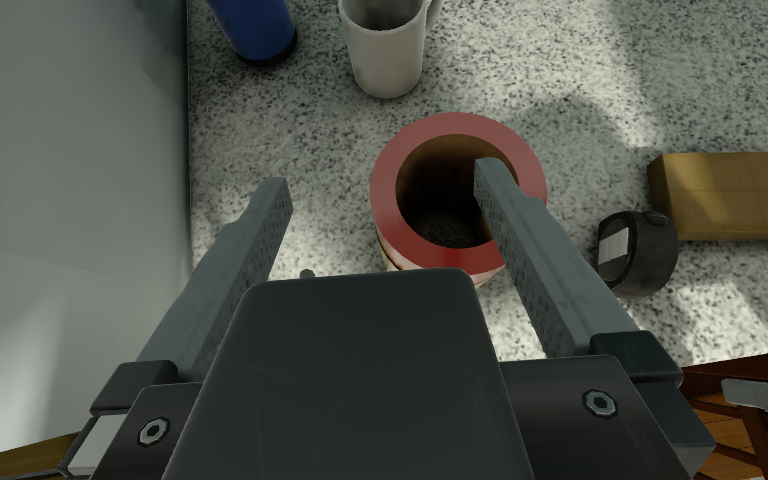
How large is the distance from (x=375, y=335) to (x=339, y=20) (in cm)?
49.5

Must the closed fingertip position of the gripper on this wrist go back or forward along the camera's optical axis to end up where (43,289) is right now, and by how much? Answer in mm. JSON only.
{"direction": "forward", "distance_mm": 57}

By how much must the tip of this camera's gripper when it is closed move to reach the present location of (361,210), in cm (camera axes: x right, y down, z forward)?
(-2.2, -0.6, 22.0)

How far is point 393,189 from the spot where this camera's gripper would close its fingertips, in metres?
0.070

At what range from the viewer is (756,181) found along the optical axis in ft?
1.122

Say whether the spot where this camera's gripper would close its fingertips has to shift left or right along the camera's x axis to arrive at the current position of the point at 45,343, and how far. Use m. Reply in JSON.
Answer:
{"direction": "left", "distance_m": 0.194}

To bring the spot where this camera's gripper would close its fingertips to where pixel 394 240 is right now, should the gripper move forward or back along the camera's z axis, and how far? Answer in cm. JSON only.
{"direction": "forward", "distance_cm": 6.1}

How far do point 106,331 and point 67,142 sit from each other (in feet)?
0.434

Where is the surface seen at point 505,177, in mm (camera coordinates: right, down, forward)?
(45, -23, 142)

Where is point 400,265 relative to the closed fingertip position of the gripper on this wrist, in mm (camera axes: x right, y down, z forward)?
(13, 41, 93)

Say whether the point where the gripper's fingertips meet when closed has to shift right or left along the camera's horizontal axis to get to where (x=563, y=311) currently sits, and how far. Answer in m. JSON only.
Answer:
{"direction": "right", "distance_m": 0.041}

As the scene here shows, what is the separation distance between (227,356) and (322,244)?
34.2 centimetres

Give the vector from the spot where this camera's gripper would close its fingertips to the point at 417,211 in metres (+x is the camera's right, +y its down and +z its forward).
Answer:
(0.034, -0.004, 0.202)

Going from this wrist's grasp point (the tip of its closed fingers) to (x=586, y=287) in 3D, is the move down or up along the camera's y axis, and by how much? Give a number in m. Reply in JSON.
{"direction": "down", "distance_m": 0.035}

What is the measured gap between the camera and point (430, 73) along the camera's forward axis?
16.76 inches

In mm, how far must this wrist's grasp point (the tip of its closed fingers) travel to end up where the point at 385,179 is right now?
73

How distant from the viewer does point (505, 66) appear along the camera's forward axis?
42.2 cm

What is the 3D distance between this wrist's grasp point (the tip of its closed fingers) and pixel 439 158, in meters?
0.121

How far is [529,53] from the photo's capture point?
0.425 metres

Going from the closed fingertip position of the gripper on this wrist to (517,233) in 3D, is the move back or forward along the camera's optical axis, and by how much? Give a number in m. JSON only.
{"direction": "back", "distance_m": 0.055}
